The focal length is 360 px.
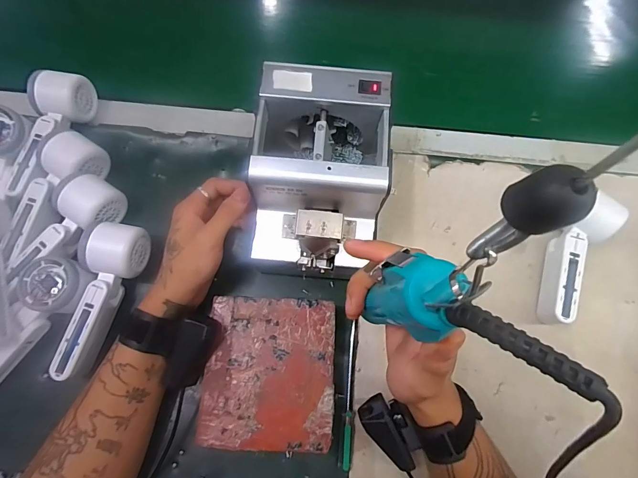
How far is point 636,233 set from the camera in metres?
0.46

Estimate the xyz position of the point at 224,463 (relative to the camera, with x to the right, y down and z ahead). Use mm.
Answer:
(-99, 236, 381)

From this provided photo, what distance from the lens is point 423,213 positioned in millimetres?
456

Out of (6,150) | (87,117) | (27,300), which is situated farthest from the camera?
(87,117)

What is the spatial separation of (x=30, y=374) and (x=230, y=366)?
22.1 cm

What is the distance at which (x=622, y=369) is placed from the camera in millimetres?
406

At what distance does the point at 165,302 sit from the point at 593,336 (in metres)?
0.47

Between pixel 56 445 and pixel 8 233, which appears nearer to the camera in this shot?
pixel 56 445

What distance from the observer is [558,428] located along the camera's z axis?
0.39 metres

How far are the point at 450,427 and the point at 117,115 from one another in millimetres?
526

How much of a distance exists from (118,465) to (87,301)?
0.523 ft

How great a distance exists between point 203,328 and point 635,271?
50.9 centimetres

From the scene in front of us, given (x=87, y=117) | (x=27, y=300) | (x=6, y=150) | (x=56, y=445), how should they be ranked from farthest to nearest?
(x=87, y=117) → (x=6, y=150) → (x=27, y=300) → (x=56, y=445)

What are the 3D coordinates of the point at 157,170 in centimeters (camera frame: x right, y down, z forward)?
(-20.3, -8.6, 45.7)

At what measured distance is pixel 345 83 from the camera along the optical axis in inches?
13.24

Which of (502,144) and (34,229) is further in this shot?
(502,144)

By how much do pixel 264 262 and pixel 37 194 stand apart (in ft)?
0.86

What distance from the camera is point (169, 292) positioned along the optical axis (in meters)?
0.35

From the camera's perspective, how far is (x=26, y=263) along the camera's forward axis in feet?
1.25

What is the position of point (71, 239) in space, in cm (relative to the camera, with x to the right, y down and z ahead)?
(-27.5, 0.1, 40.3)

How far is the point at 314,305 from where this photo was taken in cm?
38.4

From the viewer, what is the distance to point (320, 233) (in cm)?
34.4
